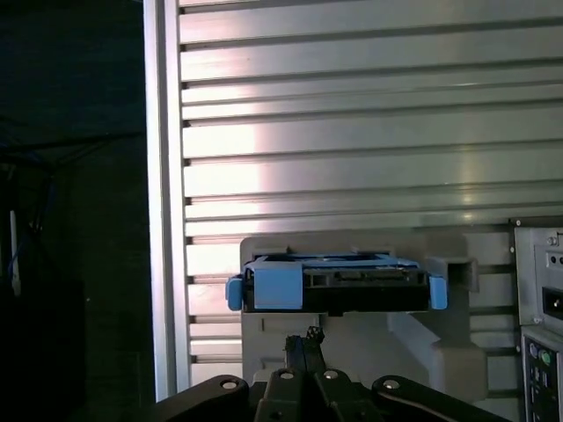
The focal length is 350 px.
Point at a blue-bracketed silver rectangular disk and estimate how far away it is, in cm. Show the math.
Position in the image: (332, 277)
Opposite edges: (226, 283), (446, 285)
Size in pixels = √((446 - 226)² + (285 - 283)²) = 220 px
Real size ≈ 11.3 cm
Depth = focal length · real size / size in pixels = 350 · 11.3 / 220 = 18.0 cm
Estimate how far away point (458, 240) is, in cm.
33.4
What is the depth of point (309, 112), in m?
0.348
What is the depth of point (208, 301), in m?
0.349
